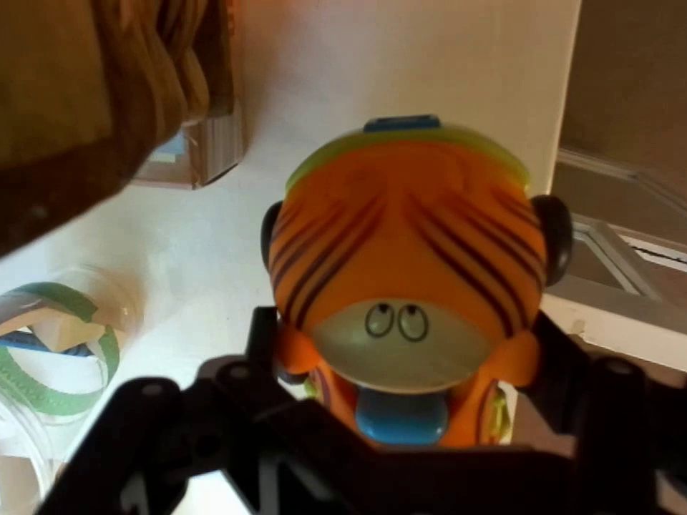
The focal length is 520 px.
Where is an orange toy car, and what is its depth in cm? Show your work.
Pixel: (414, 249)
Endpoints: (286, 194), (537, 361)
Size in pixels = √((537 − 286)² + (361 − 194)²) = 301 px
Physical size ≈ 8.2 cm
Distance from the camera = focal length × physical size / size in pixels = 520 × 8.2 / 301 = 14.2 cm
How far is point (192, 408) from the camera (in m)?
0.114
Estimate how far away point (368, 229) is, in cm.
13.6
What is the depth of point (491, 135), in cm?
20.6
